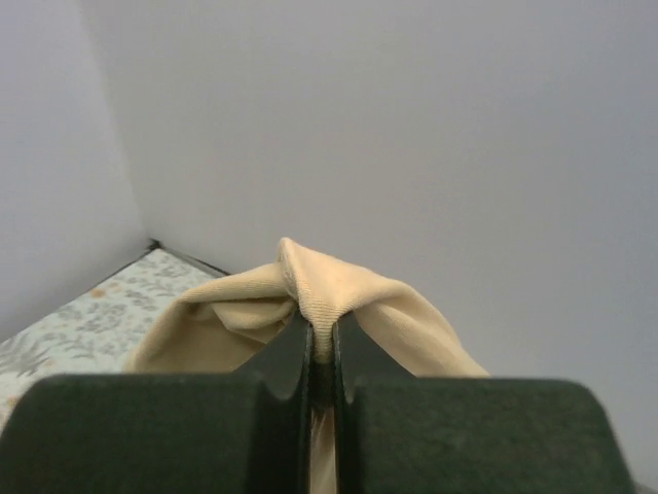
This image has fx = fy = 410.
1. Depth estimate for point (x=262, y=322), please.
15.0 cm.
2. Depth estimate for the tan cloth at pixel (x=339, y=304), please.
12.4 cm.
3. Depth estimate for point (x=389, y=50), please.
51.3 cm.
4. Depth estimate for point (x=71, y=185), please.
86.0 cm.
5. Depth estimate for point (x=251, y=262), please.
91.1 cm.
